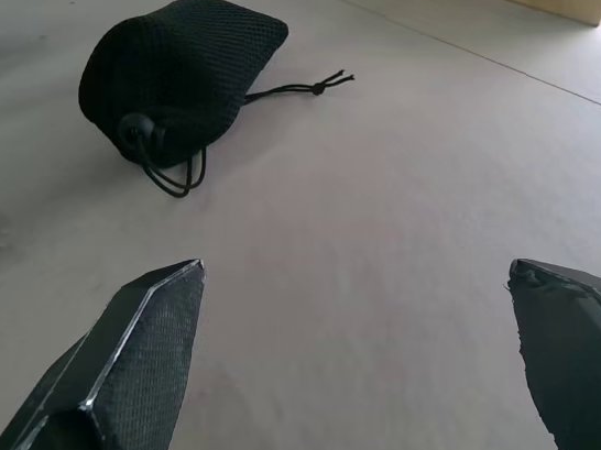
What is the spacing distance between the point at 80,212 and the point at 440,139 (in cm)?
19.7

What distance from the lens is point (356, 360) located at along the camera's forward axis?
161 millimetres

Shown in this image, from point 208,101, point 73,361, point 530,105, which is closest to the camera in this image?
point 73,361

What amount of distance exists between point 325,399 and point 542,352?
86 millimetres

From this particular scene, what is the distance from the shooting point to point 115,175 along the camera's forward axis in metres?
0.228

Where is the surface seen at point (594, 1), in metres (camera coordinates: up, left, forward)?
(0.180, -0.237, 0.341)

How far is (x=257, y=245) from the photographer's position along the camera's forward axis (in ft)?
0.651

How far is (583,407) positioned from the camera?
0.226 feet

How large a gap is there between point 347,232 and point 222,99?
95 mm

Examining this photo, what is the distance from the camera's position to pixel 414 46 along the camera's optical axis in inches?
12.73

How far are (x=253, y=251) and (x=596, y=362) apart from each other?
147 mm

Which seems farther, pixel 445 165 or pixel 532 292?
pixel 445 165

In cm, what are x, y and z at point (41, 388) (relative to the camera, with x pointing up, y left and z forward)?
(-2.3, 3.6, 6.0)

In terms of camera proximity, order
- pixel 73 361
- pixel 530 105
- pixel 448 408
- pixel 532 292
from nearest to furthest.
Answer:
pixel 73 361 < pixel 532 292 < pixel 448 408 < pixel 530 105

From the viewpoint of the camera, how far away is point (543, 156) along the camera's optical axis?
0.790 ft

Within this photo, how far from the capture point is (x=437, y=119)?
0.263m

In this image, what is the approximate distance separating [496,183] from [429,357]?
0.111 m

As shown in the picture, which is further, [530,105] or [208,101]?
[530,105]

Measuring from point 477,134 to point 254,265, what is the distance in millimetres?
156

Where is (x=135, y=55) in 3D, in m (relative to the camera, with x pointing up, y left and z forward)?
(0.082, 0.079, 0.210)

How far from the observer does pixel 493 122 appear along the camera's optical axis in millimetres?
261

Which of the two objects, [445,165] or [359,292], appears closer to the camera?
[359,292]

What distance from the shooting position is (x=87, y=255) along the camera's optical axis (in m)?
0.194
